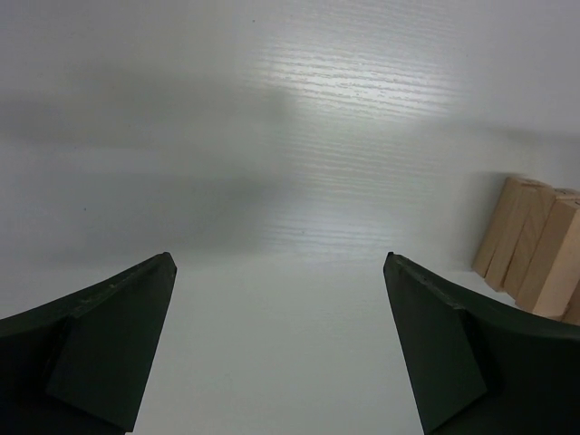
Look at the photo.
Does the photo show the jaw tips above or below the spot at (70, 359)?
above
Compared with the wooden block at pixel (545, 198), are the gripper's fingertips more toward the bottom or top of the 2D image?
bottom
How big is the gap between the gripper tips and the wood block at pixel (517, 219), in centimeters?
17.8 cm
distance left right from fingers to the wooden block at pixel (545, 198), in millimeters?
right by 161 mm
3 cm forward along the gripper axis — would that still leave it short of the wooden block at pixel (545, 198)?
yep
